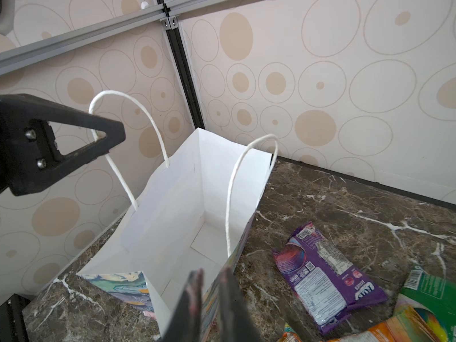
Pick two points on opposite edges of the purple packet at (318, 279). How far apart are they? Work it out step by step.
Real span ~ 11.0 cm
Opposite edges: (296, 294), (348, 260)
Apparent span = sqrt((348 - 296)**2 + (294 - 260)**2) = 62 px
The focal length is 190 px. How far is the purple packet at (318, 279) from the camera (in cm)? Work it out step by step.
Distance from the camera = focal length * real span / apparent span = 190 * 11.0 / 62 = 33.7 cm
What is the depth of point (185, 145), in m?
0.303
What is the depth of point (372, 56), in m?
0.372
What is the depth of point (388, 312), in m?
0.309
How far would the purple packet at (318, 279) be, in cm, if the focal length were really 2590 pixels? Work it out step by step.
Distance from the camera = focal length * real span / apparent span = 2590 * 11.0 / 62 = 459.5 cm
